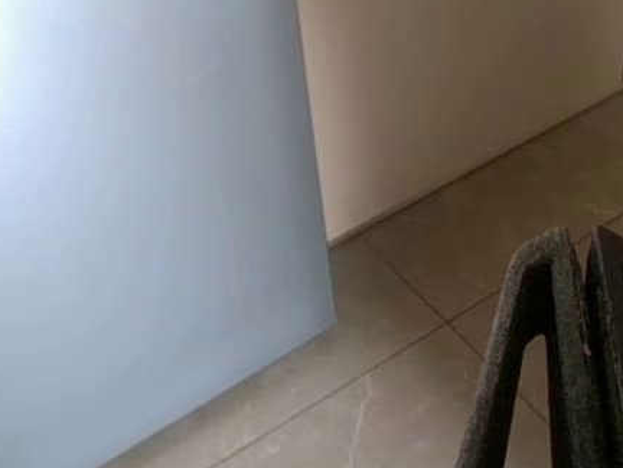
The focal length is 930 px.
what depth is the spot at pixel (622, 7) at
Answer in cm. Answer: 145.0 cm
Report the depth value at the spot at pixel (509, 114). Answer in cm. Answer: 144.6 cm
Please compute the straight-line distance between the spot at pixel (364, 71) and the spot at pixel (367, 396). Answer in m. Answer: 0.444 m
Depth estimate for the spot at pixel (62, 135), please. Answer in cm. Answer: 93.5 cm
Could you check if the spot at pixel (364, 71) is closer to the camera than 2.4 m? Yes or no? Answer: Yes
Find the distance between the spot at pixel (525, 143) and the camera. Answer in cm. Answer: 162.2 cm
